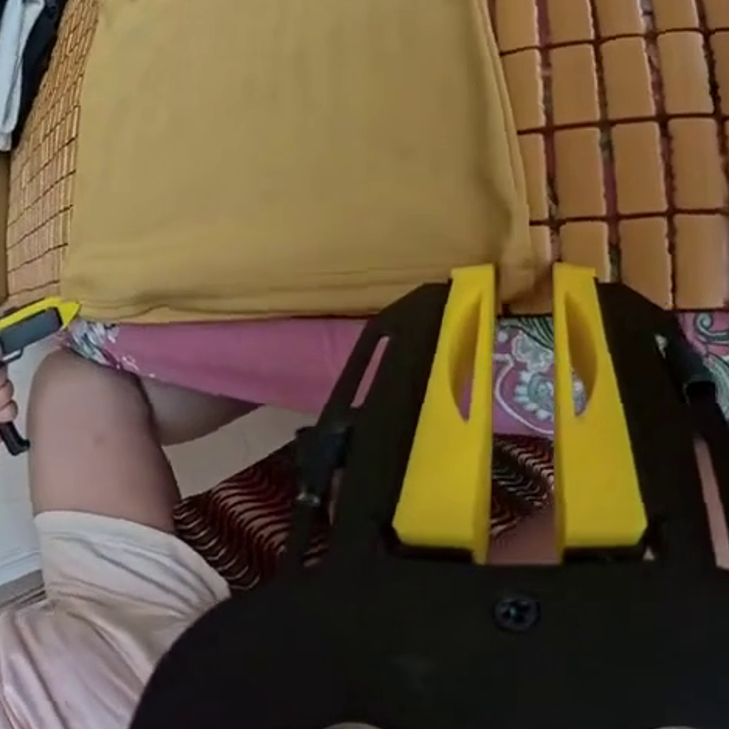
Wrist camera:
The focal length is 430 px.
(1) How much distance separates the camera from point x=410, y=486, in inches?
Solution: around 2.8 in
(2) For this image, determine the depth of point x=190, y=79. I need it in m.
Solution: around 0.263 m
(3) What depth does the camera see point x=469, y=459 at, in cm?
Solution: around 7.2 cm
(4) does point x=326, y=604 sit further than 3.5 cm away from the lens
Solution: yes
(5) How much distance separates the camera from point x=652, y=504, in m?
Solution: around 0.056 m
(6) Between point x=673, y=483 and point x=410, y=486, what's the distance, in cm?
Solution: around 4.3 cm
